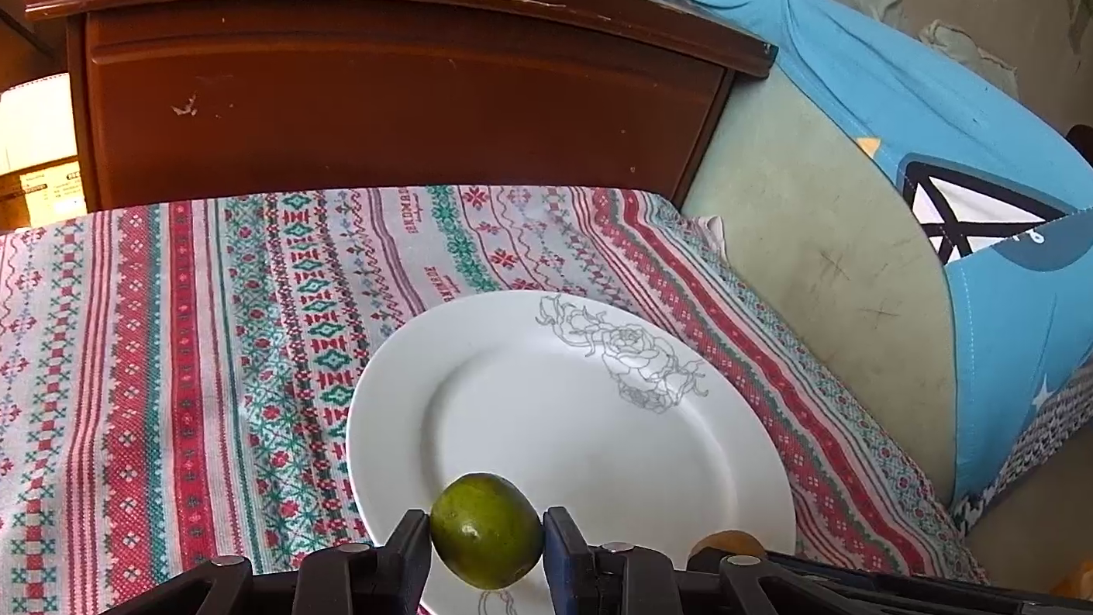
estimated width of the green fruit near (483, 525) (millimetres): 30
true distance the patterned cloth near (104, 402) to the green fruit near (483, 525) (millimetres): 187
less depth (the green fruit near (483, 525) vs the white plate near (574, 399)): green fruit
